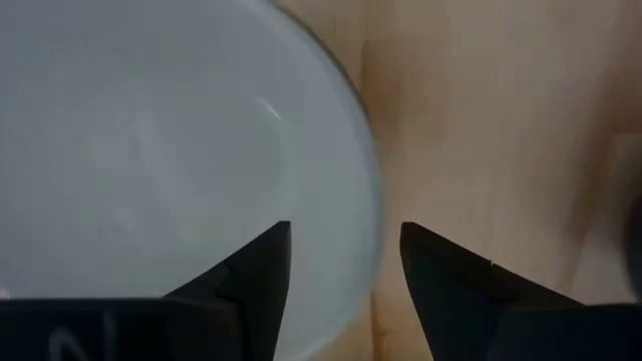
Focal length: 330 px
In this image, the white bowl seen at [151, 150] sits on the gripper's left.
The white bowl seen at [151, 150] lies at roughly 20cm from the camera.
